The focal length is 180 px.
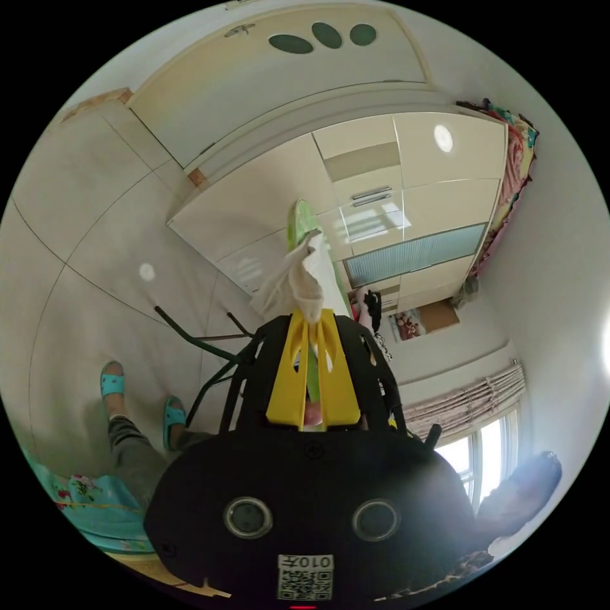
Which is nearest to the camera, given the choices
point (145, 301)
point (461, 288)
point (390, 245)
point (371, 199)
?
point (145, 301)

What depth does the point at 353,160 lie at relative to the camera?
0.716 m

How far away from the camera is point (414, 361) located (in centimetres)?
234.5

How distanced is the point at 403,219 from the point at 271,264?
3.311ft

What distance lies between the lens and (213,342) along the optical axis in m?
1.077

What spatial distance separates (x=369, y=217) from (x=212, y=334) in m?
1.275

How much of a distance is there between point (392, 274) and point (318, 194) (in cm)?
116.1

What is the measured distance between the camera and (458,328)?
2244 millimetres

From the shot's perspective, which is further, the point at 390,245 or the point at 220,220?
the point at 390,245

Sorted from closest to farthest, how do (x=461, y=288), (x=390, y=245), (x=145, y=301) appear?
(x=145, y=301) → (x=390, y=245) → (x=461, y=288)

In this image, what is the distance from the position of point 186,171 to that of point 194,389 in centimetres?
152.9

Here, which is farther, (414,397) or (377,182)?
(414,397)

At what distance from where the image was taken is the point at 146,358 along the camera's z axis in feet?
2.031

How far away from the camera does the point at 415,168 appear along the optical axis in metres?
0.729

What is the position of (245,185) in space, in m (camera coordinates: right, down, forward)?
(-0.295, -0.599, 0.768)

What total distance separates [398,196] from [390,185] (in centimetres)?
11.1

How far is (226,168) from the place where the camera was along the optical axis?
1.030 metres

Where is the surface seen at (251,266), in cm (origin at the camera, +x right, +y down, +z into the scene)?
(-39.4, -28.6, 129.2)

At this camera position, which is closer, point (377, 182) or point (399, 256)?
point (377, 182)

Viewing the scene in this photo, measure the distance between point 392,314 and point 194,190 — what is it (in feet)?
9.833

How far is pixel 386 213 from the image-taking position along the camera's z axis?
1.033 metres

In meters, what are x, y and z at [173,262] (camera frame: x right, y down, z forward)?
(-0.773, -0.259, 0.886)

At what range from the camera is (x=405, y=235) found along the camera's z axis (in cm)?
121.6
